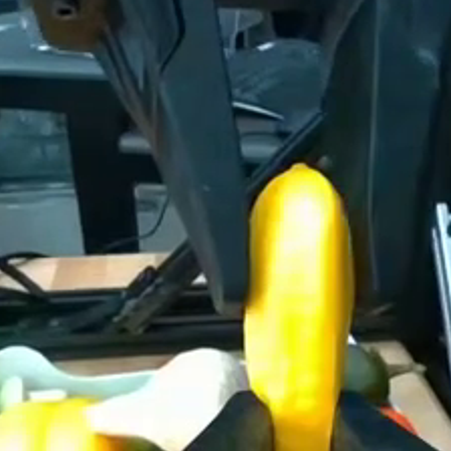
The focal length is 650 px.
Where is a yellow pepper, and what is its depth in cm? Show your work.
Position in the image: (301, 238)
Endpoints: (248, 370), (341, 376)
Span in the image = √((341 - 248)² + (376 - 370)²) = 93 px
True span ≈ 1.5 cm
Depth = focal length × true span / span in the image = 650 × 1.5 / 93 = 10.5 cm
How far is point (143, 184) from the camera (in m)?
0.795
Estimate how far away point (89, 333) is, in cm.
46.9
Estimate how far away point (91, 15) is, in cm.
14.2
